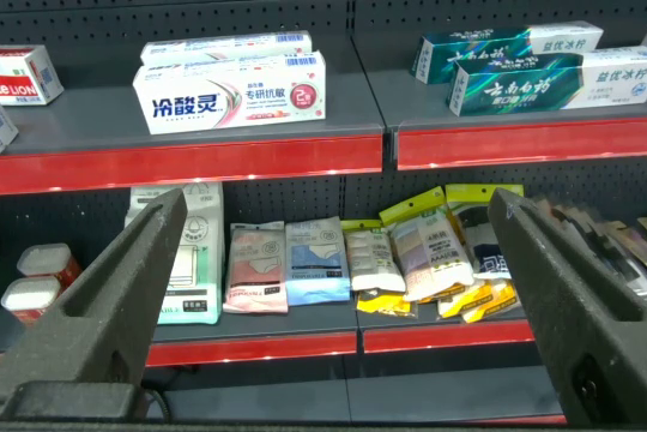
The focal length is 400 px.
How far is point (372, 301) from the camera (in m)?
0.735
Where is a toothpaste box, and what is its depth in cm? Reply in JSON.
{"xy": [489, 43], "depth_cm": 46.1}
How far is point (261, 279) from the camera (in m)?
0.746
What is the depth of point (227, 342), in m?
0.702
